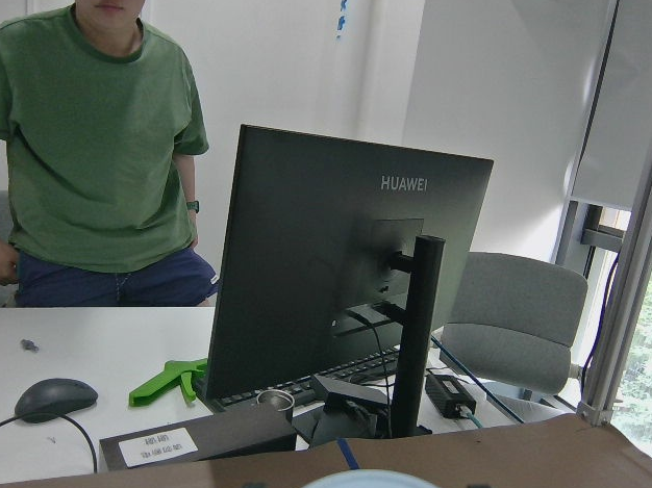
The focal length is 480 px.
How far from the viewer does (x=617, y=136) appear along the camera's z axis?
6.612 ft

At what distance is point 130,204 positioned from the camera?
1091 millimetres

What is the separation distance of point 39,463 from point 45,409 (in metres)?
0.099

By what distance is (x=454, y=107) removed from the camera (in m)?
1.891

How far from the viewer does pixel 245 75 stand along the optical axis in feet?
7.362

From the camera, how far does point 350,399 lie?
0.747 meters

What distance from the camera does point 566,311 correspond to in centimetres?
156.0

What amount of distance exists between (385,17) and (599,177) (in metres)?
1.148

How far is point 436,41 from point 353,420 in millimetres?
1529

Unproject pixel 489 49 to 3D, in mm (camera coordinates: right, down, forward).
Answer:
(636, -761, 1880)

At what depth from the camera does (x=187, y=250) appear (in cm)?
130.5

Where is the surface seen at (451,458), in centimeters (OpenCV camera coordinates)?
(14.6, 25.0, 56.0)

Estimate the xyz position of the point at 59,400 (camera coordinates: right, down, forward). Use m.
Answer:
(-0.388, 0.228, 0.700)

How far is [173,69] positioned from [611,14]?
6.449 feet

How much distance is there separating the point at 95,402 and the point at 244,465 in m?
0.361

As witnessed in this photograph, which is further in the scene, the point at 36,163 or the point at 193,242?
the point at 193,242

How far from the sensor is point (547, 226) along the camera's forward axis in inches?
88.13

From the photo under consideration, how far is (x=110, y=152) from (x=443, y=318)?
0.756 m

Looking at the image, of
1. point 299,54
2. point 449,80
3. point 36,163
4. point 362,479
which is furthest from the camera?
point 299,54

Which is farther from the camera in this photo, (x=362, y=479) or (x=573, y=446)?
(x=573, y=446)

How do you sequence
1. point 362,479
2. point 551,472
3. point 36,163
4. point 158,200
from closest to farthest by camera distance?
point 362,479
point 551,472
point 36,163
point 158,200

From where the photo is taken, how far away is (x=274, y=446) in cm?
61.3

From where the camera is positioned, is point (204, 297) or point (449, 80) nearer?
point (204, 297)
